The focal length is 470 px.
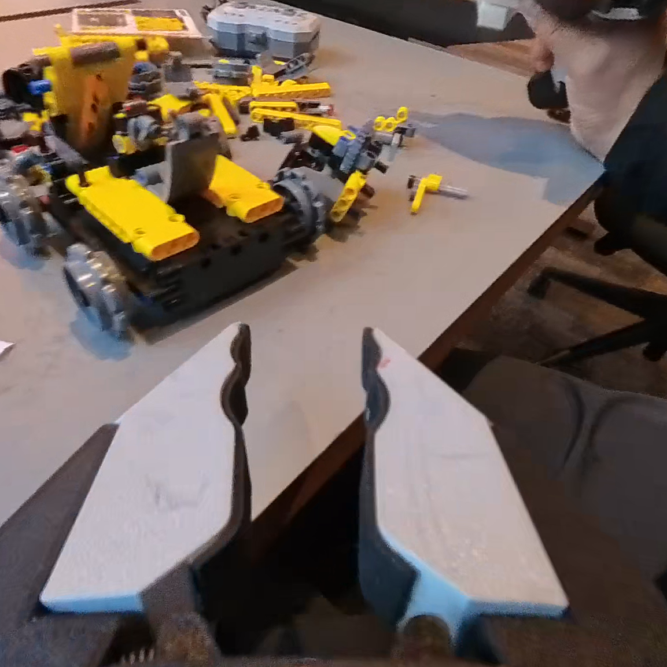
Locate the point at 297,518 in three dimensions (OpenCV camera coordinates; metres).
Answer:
(-0.014, 0.071, 0.170)

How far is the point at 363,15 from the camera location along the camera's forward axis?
65.5 cm

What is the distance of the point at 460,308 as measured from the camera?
24.2cm

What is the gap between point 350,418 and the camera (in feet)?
0.607

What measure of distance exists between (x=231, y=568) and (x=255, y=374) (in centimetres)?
12.9

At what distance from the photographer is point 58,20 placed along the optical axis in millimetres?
526

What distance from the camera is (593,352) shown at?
1.069 m

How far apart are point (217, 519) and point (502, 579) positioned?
0.141ft

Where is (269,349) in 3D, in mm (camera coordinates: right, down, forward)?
(-30, 9, 207)

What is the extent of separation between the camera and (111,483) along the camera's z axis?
0.076m

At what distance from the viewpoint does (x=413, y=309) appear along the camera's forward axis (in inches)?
9.38

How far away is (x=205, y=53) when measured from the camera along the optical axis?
1.608 feet

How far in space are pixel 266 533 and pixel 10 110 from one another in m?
0.364
